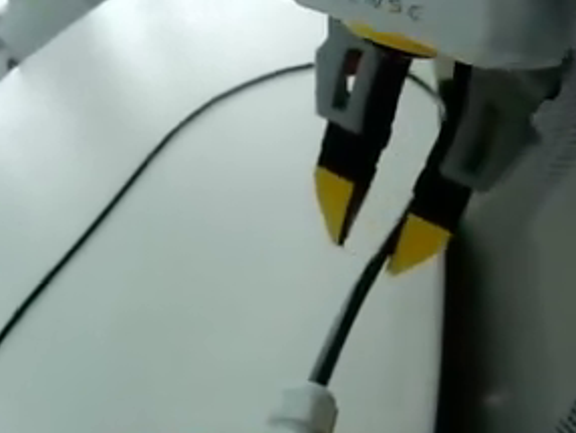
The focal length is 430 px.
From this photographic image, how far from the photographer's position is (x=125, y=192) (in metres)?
0.409

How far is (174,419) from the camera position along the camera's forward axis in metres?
0.229

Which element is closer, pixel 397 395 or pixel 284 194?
pixel 397 395

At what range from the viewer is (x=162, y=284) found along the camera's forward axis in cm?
30.8

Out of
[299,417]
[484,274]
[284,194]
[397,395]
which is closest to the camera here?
[299,417]

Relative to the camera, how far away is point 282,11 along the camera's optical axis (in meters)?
0.720

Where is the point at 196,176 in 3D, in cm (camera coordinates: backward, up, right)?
(-39.8, 3.9, -8.7)

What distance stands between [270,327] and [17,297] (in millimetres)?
255

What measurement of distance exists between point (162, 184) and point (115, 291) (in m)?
0.127

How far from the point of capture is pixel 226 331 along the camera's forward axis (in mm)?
268

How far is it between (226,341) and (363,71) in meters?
0.185

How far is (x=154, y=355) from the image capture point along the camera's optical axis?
0.869 ft

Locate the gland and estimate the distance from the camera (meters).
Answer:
(293, 431), 0.101 meters

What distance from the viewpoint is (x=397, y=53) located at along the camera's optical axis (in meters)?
0.148

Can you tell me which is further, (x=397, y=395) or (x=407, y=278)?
(x=407, y=278)

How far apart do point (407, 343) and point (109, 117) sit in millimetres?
502

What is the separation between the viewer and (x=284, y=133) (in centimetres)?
41.6

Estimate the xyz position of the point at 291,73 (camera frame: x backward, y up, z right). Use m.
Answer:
(-0.513, 0.179, 0.004)
